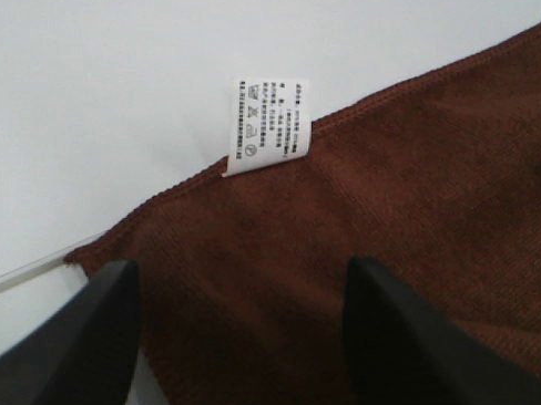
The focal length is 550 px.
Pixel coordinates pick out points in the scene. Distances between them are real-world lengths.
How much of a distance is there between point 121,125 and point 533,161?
0.489ft

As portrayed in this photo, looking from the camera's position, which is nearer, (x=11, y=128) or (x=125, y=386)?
(x=125, y=386)

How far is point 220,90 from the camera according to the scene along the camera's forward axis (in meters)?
0.209

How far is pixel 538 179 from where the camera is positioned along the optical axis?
19.9 centimetres

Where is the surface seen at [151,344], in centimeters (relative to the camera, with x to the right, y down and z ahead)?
(-3.6, 4.2, 16.6)

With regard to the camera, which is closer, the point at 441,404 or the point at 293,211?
the point at 441,404

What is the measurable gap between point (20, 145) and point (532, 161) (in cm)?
18.4

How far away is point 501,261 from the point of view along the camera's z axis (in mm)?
185

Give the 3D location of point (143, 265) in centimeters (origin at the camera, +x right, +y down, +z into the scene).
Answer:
(-4.0, 2.0, 17.4)

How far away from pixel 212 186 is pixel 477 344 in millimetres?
120

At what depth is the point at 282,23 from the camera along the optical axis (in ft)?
0.746

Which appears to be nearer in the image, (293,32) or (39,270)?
(39,270)

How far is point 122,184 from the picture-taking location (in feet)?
0.616

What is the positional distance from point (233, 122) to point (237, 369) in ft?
0.280

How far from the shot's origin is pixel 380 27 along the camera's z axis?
0.226m

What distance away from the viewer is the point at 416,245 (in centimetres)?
18.4

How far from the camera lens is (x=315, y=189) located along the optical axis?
0.194 m

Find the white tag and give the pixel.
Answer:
[269,124]
